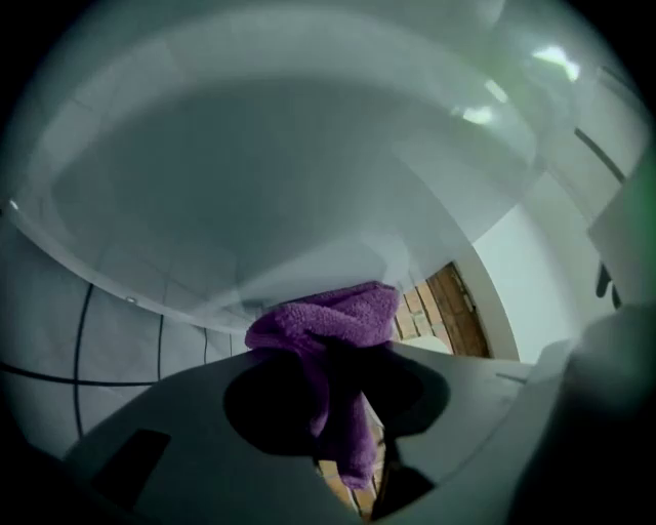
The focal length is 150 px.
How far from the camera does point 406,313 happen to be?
0.425 metres

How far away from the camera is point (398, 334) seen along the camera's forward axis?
39.0 centimetres

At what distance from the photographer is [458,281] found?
0.499 meters

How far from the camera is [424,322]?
0.415 m

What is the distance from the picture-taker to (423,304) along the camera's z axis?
0.446 meters

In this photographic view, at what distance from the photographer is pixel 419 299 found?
0.452m

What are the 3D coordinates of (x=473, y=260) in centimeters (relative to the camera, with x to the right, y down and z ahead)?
(48.3, 0.1, 41.8)

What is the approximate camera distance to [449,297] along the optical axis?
1.524 ft

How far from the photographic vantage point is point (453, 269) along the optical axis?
20.56 inches

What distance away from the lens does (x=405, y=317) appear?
0.418 metres
